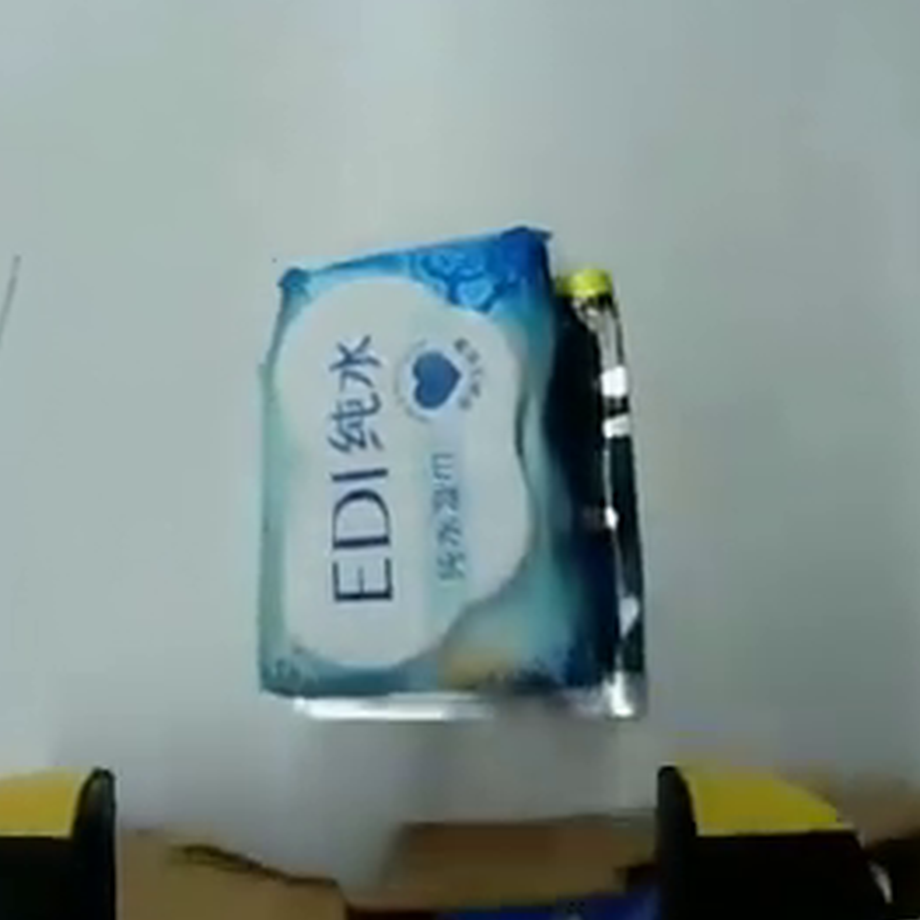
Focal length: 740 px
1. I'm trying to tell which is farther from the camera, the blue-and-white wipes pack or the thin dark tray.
the thin dark tray
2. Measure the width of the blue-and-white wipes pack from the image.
about 0.083 m
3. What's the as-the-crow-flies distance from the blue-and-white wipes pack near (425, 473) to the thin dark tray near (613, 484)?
about 0.087 m
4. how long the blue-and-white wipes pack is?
about 0.124 m
